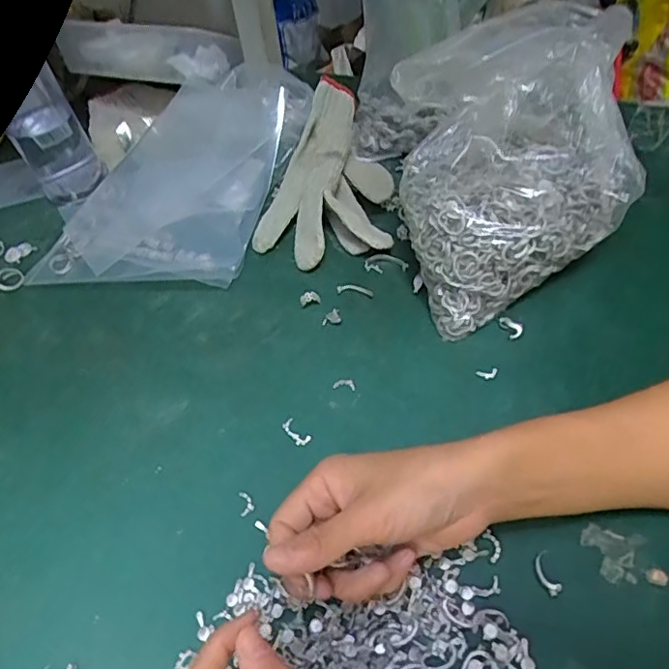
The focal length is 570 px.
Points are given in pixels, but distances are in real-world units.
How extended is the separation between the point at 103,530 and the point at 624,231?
445 millimetres

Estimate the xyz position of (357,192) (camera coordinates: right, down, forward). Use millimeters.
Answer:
(21, -129, 513)

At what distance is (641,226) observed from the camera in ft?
1.512

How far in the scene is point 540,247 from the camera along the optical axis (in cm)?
39.4

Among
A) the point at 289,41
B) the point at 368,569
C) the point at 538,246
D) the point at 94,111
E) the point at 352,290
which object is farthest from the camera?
the point at 289,41

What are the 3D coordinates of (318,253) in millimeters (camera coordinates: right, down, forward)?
(-13, -68, 474)

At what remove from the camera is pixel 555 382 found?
1.301 ft

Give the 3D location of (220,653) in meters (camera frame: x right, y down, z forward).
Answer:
(-0.049, 0.136, 0.242)

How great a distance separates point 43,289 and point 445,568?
403 millimetres

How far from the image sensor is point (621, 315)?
41.8 cm

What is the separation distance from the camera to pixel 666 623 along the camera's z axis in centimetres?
29.7

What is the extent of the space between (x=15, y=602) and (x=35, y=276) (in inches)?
11.09

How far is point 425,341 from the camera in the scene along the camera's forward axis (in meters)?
0.425

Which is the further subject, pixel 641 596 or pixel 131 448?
pixel 131 448

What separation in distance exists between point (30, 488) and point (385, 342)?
0.872 ft

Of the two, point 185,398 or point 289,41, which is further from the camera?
point 289,41

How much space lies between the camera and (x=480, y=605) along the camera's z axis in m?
0.309

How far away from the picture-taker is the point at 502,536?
1.084 feet

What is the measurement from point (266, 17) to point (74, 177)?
24.8 centimetres

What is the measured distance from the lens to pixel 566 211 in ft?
1.310

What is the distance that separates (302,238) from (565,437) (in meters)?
0.281

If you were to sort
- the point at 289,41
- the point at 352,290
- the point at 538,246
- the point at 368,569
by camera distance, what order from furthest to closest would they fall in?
1. the point at 289,41
2. the point at 352,290
3. the point at 538,246
4. the point at 368,569

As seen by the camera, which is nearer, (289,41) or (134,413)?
(134,413)
